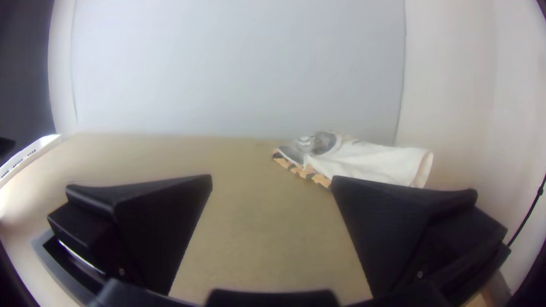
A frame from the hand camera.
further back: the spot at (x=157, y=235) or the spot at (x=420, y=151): The spot at (x=420, y=151).
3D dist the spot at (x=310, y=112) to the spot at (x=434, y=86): 51.3 cm.
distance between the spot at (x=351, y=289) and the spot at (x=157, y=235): 21.1 cm.
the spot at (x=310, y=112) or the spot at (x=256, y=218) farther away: The spot at (x=310, y=112).
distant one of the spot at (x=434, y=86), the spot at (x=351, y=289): The spot at (x=434, y=86).
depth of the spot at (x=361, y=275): 16.5 cm.
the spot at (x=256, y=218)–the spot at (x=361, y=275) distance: 17.2 cm.
